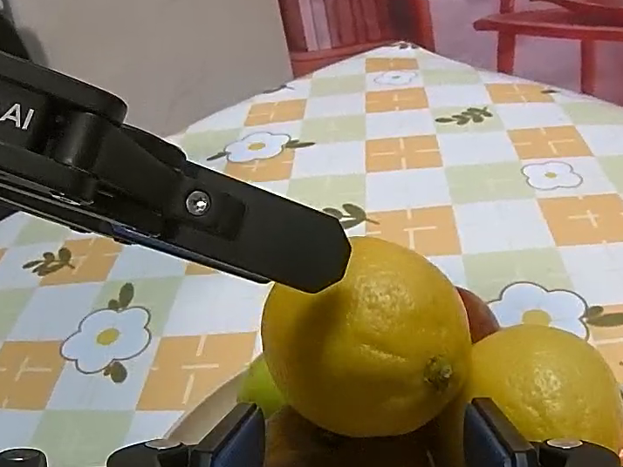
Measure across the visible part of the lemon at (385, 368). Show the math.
Actual size ≈ 3.8 cm
Endpoints: (334, 285), (421, 426)
Apparent size = √((421 - 334)² + (426 - 285)²) = 166 px
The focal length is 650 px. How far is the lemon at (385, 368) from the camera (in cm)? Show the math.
Depth = focal length × actual size / apparent size = 650 × 3.8 / 166 = 14.9 cm
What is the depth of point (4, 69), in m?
0.095
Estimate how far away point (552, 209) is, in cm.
39.6
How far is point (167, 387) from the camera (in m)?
0.310
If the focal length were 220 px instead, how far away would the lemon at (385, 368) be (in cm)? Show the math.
Depth = focal length × actual size / apparent size = 220 × 3.8 / 166 = 5.0 cm
